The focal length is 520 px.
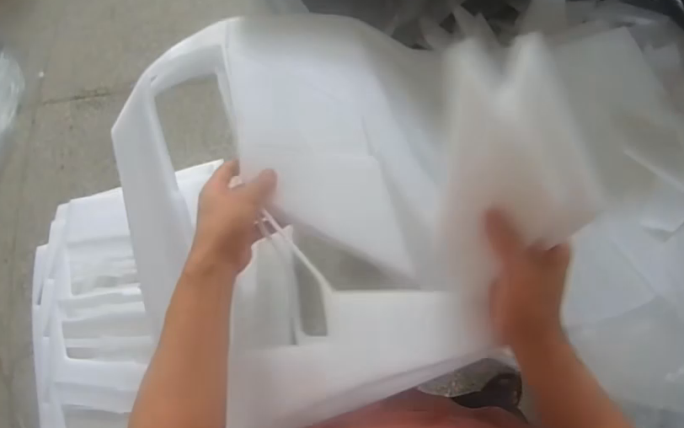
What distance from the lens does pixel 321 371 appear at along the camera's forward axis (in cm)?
46.1

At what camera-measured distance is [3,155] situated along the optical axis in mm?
1660

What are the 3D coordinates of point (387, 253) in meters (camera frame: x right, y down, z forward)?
(0.046, 0.040, 0.524)

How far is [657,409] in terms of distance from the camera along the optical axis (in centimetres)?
61.1

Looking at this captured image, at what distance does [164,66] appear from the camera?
66.3cm

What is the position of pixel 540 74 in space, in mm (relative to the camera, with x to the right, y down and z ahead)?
(140, -98, 337)

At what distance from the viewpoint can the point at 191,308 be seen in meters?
0.450

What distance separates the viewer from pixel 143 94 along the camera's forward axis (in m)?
0.669

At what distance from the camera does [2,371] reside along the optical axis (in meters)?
1.481

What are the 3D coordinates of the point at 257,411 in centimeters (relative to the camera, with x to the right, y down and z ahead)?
(-8.5, 19.6, 48.4)

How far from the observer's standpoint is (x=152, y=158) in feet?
2.105

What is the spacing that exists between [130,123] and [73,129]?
1.234m

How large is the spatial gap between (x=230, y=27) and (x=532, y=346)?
0.524 m

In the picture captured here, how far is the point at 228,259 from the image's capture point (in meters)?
0.482

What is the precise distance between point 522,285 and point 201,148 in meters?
1.361
